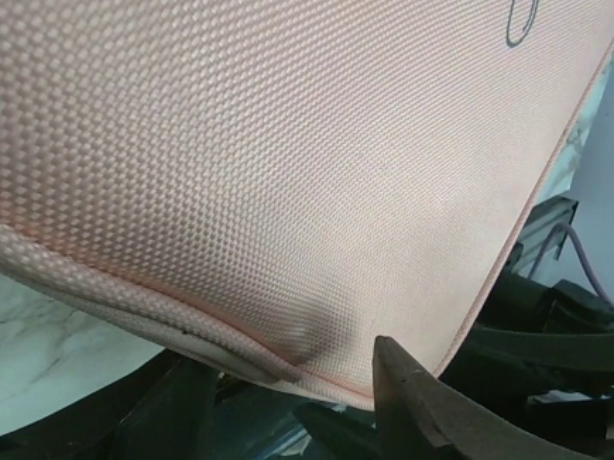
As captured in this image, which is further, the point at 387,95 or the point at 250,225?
the point at 387,95

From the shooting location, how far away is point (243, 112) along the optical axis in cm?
10.1

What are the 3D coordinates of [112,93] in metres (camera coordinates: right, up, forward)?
(-0.029, 0.020, 0.083)

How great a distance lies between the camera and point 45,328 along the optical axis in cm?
18.7

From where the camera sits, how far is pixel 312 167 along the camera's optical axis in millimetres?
119

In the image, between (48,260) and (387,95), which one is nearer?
(48,260)

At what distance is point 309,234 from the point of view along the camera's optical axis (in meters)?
0.124

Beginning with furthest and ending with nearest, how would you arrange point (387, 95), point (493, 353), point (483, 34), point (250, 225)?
point (493, 353), point (483, 34), point (387, 95), point (250, 225)

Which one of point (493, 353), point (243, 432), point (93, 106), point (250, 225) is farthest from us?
point (243, 432)

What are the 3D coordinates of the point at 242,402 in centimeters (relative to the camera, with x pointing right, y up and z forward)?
(-3.6, -9.6, 30.2)

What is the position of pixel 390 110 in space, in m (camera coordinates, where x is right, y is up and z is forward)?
(0.020, 0.028, 0.132)

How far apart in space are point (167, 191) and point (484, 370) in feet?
0.660

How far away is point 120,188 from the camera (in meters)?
0.087

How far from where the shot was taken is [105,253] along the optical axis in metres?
0.090

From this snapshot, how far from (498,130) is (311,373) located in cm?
9.7

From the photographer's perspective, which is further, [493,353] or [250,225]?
[493,353]

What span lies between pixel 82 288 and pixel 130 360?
14.6cm

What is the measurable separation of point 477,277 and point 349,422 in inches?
3.03

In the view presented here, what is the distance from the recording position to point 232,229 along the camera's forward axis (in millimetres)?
106

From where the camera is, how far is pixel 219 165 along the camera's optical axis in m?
0.100

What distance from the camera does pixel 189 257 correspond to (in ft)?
0.330
